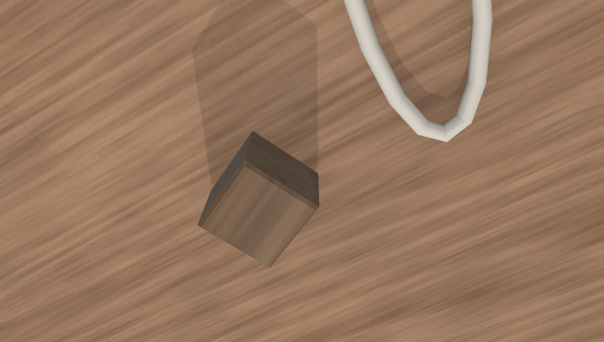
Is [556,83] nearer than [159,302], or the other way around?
[556,83]

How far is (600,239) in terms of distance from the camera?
19.4 cm

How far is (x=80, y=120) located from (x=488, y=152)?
0.467ft

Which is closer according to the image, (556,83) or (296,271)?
(556,83)

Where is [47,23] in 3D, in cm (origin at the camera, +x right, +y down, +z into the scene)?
(-8.1, -4.7, 16.4)

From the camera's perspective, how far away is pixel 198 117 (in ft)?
0.58

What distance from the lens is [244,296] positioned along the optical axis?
20.7 centimetres

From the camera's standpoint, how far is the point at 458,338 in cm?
21.5

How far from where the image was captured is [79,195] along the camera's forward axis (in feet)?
0.62

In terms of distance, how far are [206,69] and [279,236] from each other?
0.196 feet

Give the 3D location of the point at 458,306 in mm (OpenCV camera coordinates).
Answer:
(63, 55, 208)

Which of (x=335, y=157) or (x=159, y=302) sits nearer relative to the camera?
(x=335, y=157)

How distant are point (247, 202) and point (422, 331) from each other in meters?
0.10

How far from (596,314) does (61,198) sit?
215mm

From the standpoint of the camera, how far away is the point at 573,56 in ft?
0.55

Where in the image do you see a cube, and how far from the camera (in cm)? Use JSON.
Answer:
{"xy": [261, 200], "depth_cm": 15.8}

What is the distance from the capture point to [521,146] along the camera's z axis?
17.9 cm

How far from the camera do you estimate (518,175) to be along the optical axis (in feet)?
0.60
